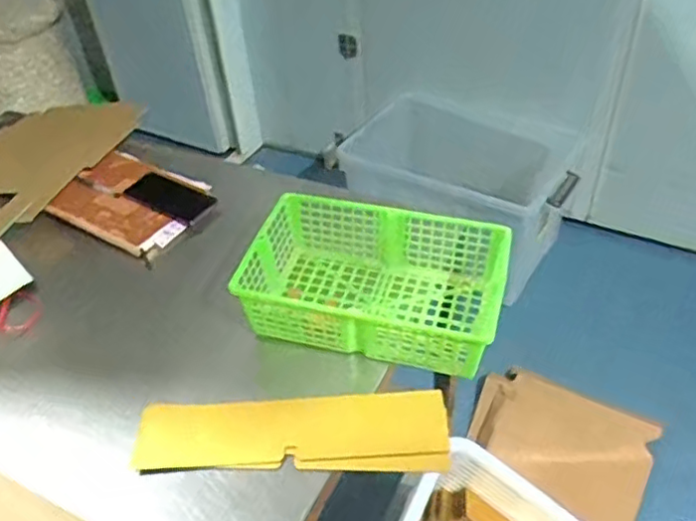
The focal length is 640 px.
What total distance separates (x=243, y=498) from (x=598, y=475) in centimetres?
101.4

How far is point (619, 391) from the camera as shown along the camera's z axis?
1.927 m

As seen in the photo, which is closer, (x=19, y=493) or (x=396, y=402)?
(x=19, y=493)

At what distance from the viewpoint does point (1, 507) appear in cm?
60.6

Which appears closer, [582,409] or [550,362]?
[582,409]

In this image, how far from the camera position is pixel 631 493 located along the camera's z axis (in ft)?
4.616

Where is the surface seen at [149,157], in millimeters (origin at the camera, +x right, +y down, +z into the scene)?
(-360, -187, 1156)

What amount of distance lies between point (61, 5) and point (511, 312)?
1.905 meters

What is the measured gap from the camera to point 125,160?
1.122 metres

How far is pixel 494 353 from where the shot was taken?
6.708 ft

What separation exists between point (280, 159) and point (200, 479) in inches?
67.16

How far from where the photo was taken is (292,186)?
3.851 feet

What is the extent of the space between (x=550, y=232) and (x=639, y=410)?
0.704 meters

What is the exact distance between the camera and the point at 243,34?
6.613ft

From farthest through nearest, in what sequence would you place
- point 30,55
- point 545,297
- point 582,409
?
point 30,55, point 545,297, point 582,409

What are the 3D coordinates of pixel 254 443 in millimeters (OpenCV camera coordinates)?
(-109, 213, 741)

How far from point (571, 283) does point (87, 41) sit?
1884 millimetres

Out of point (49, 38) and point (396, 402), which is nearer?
point (396, 402)

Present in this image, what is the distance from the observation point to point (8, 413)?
2.681 feet

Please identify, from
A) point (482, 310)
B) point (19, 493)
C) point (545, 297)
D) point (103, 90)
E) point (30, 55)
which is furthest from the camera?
point (103, 90)

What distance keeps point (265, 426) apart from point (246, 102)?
1.611 meters

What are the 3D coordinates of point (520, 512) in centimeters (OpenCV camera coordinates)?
(30.2, 44.1, 111.5)

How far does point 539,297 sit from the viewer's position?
6.311 feet
